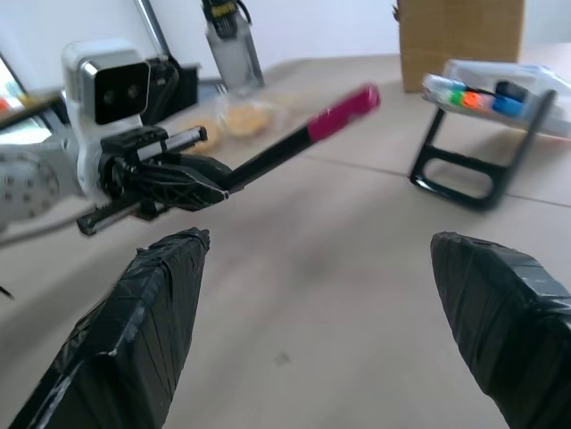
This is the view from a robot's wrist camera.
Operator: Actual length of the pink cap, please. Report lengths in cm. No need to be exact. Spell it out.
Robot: Four centimetres
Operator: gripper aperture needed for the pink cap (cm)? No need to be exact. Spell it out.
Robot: One centimetre
